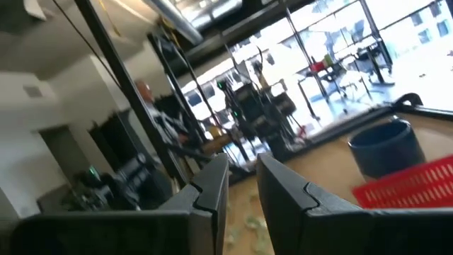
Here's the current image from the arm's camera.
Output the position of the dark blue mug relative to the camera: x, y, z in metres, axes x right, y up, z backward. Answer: (0.264, -0.033, -0.378)
